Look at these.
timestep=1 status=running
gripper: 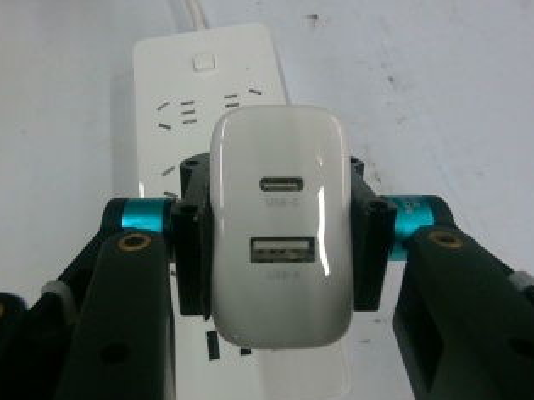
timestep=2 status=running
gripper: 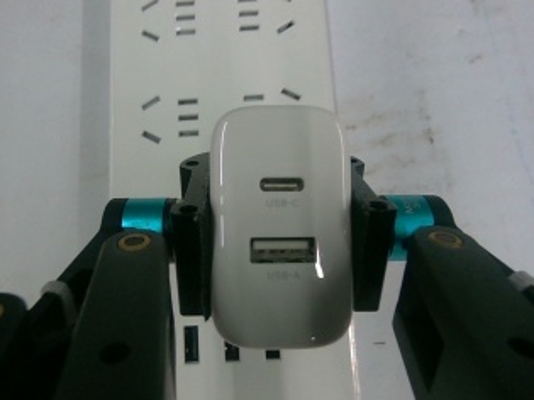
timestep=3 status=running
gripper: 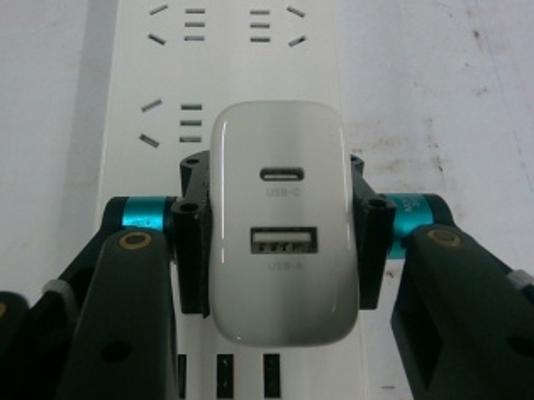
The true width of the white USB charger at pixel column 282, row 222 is 0.033 meters.
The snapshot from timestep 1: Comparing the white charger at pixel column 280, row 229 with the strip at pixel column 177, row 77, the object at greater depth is the strip.
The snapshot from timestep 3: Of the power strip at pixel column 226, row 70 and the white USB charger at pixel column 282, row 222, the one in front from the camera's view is the white USB charger.
